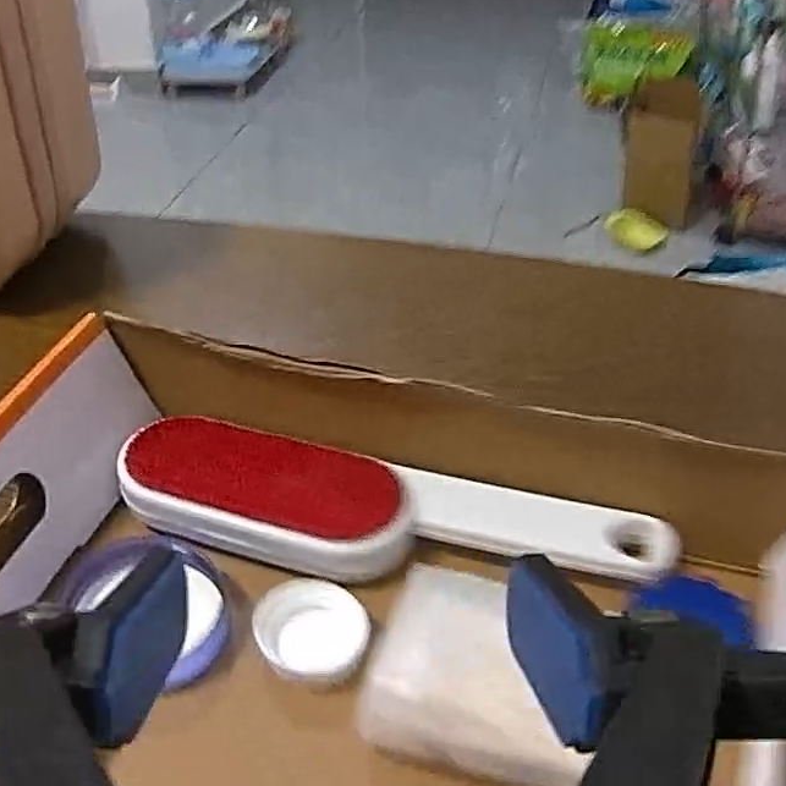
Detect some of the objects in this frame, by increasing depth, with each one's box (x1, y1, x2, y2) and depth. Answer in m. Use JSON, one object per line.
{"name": "blue round object", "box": [630, 576, 755, 648], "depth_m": 0.316}
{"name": "white round cap", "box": [253, 579, 372, 688], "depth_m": 0.319}
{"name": "red and white brush", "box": [119, 417, 680, 583], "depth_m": 0.347}
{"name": "blue round object", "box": [59, 537, 231, 692], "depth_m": 0.350}
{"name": "cardboard box", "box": [622, 76, 704, 231], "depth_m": 1.878}

